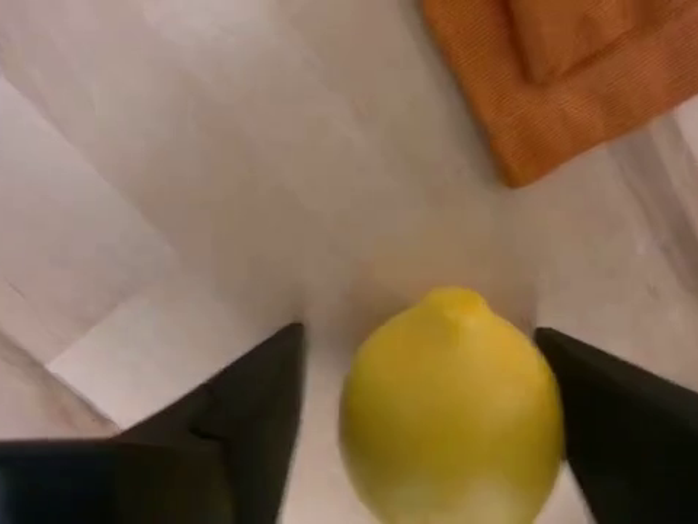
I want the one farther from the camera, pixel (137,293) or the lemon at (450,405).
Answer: pixel (137,293)
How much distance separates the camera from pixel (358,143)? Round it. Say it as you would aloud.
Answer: ten centimetres
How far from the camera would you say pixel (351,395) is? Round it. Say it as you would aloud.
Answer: nine centimetres
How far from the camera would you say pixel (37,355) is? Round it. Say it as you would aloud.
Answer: twelve centimetres
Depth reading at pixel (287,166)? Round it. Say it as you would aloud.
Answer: ten centimetres
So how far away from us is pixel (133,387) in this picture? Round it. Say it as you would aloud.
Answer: twelve centimetres
